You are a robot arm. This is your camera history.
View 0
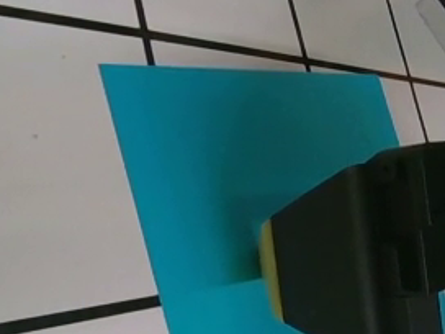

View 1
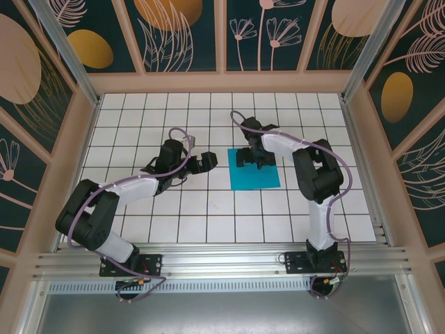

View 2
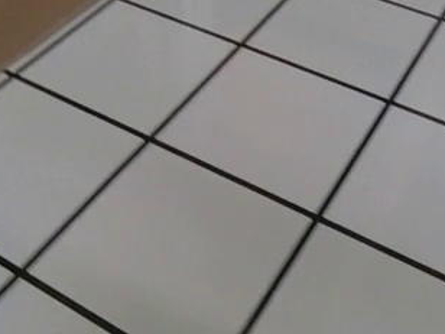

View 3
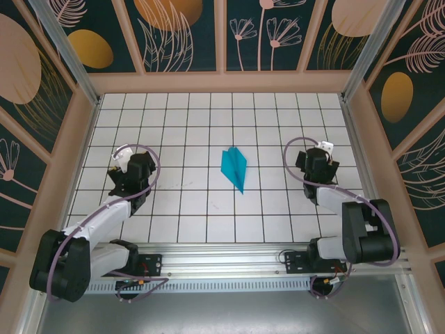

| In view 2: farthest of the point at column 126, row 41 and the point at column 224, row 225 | The point at column 126, row 41. |
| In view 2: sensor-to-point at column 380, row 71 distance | 0.359 meters. |
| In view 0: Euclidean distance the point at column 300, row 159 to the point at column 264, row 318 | 0.079 meters. |
